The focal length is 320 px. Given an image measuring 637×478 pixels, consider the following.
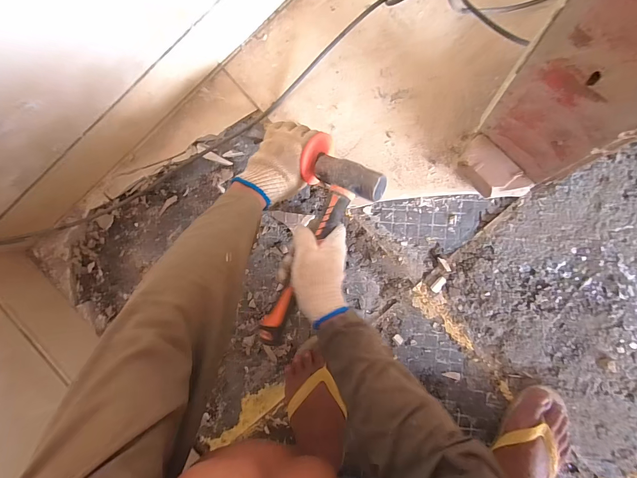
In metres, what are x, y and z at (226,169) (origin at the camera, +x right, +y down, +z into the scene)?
(-0.163, -0.124, 0.566)

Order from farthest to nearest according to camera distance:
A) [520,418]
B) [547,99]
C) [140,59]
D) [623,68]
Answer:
[520,418] → [140,59] → [547,99] → [623,68]

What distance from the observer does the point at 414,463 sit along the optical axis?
0.327 meters

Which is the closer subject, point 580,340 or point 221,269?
point 221,269

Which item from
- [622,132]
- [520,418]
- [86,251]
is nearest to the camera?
[622,132]

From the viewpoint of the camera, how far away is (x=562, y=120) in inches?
13.43

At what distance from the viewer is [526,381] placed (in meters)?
0.548

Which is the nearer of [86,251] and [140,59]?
[140,59]

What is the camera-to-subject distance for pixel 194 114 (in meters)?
0.554

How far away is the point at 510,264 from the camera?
0.542 meters

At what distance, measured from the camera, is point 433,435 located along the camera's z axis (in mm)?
330

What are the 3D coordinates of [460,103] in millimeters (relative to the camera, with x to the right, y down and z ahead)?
(235, -225, 530)

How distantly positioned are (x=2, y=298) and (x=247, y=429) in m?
0.443

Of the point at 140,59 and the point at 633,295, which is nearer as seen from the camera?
the point at 140,59

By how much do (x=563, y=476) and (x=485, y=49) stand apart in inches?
28.87

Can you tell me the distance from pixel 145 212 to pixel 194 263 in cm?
32.6

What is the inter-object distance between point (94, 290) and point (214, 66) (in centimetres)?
45.8

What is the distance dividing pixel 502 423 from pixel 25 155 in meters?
0.831

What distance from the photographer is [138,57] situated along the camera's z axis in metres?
0.429

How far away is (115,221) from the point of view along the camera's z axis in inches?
22.89

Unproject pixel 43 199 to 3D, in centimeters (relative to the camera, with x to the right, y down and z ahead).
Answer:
(-43.6, -6.3, 50.8)

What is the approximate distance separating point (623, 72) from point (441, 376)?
0.476 m

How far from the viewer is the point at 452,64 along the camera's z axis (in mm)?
526
